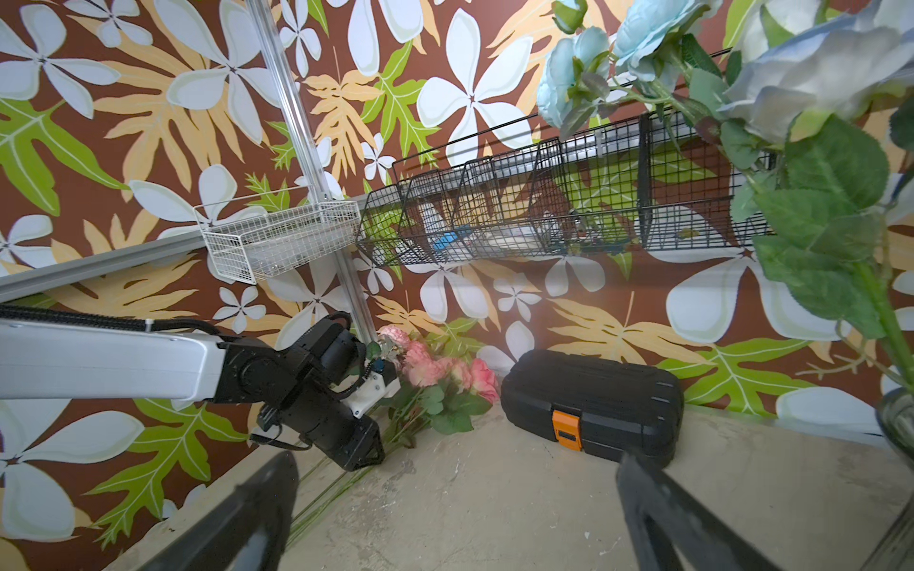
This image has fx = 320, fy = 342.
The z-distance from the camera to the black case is 0.44 metres.
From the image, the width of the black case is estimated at 0.14 metres.
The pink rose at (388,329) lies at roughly 0.73 metres from the camera.
